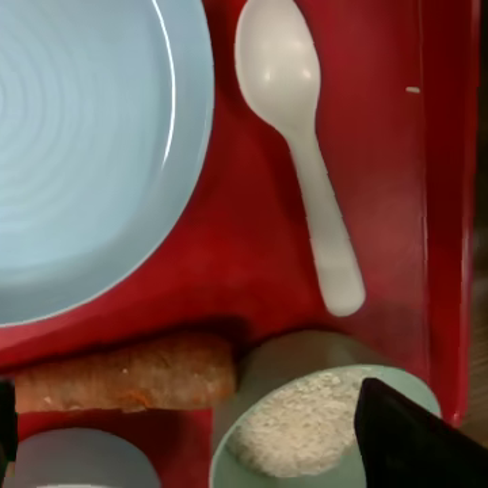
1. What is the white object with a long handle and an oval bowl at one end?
It is a spoon.
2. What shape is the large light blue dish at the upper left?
The dish is round.
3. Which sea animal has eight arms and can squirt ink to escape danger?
The octopus has eight arms and can squirt ink.
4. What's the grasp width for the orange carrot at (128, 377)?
About 1.1 inches.
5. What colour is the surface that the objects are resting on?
Bright red
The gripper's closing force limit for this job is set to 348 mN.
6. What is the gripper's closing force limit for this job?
The closing force limit is 348 mN.
